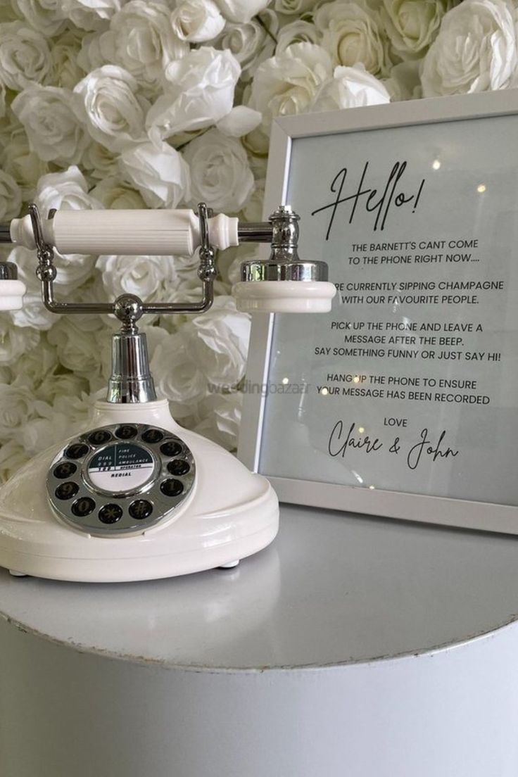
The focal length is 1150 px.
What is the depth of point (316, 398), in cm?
73.9
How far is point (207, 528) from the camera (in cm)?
61.3
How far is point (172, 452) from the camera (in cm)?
64.3
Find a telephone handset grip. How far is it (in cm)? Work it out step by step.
Position in the image: (126, 232)
Endpoints: (11, 231), (236, 232)
Apparent span = sqrt((236 - 11)^2 + (232 - 231)^2) = 225 px
Real span: about 13.0 cm
Depth = focal length * real span / apparent span = 1150 * 13.0 / 225 = 66.4 cm
